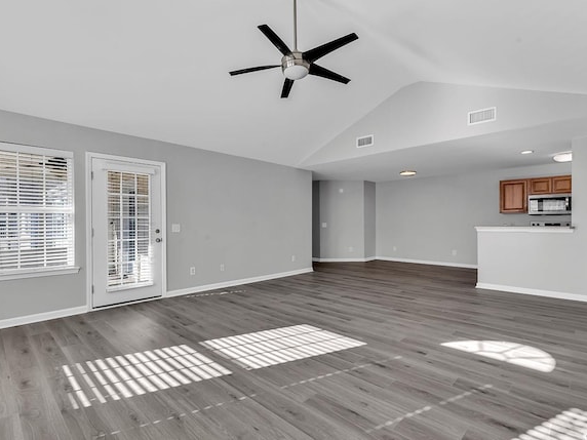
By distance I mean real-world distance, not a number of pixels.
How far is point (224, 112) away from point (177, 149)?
3.77 feet

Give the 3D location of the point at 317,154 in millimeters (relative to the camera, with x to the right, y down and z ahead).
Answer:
(500, -1386, 6520)

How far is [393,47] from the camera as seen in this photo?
12.8 feet

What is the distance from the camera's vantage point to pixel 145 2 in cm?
275

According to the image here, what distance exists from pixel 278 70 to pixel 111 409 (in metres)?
3.90

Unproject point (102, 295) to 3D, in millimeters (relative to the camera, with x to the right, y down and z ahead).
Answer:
(-2733, 1082, 4320)

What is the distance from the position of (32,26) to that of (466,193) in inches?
354

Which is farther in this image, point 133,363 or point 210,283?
point 210,283

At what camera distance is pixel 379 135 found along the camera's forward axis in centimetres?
549

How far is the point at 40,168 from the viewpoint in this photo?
3829 mm

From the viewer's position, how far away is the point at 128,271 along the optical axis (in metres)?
4.57

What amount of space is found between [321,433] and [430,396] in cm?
87

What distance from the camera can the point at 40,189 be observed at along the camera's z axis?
12.5 ft

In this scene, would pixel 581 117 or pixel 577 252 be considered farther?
pixel 577 252

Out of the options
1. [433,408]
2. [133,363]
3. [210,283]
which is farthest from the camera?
[210,283]

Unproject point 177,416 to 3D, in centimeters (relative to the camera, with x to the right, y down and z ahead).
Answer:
(-74, 125, 193)

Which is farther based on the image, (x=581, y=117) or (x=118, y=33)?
(x=581, y=117)

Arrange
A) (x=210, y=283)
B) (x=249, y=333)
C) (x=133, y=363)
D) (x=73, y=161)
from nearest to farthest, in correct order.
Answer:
(x=133, y=363) < (x=249, y=333) < (x=73, y=161) < (x=210, y=283)

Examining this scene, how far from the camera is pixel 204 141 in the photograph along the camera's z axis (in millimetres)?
5225

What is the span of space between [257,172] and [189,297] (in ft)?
9.15

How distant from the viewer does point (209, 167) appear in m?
5.58

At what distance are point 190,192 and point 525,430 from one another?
16.4ft

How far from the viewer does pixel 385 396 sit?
85.6 inches
